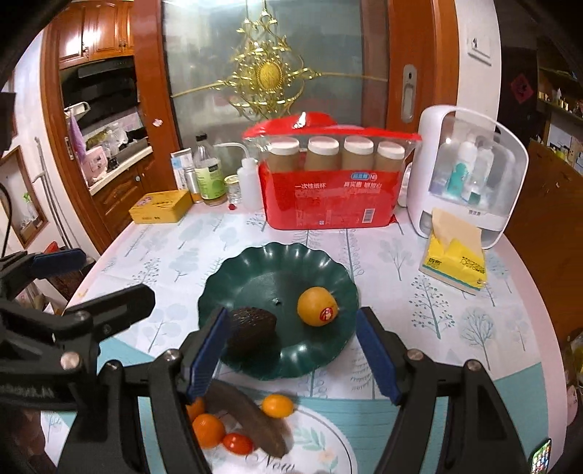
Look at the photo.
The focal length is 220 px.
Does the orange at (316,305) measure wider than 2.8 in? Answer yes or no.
No
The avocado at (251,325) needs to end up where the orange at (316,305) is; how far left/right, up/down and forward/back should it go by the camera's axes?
Right 3.2 in / up 0.7 in / forward 1.0 in
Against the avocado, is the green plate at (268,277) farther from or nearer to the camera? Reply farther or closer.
Farther
